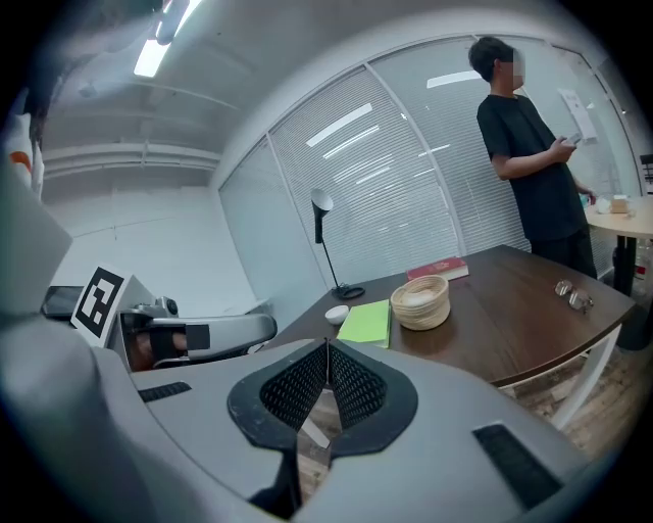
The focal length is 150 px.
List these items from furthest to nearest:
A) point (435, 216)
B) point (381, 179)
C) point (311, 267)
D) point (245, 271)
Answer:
point (245, 271) > point (311, 267) > point (381, 179) > point (435, 216)

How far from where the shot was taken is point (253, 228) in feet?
5.094

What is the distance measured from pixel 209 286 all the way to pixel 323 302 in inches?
54.79

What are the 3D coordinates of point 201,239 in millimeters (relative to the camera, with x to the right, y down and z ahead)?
(-1489, -269, 1519)

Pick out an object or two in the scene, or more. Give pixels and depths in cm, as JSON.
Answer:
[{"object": "holder", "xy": [420, 302], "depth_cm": 34.5}]

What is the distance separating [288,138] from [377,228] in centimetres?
111.0

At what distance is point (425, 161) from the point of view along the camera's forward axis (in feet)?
2.522

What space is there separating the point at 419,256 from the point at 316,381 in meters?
1.049

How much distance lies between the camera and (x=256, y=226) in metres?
1.527

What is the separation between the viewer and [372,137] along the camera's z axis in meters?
0.863

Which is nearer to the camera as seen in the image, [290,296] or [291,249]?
[291,249]

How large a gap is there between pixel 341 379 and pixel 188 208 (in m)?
2.326

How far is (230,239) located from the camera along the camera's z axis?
178.0 cm

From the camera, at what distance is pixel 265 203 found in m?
1.403

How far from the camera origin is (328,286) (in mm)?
1306

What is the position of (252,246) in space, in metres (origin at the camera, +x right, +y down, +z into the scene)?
(-0.840, -0.175, 1.626)

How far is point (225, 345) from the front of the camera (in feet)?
0.319

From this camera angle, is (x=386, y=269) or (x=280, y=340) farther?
(x=386, y=269)
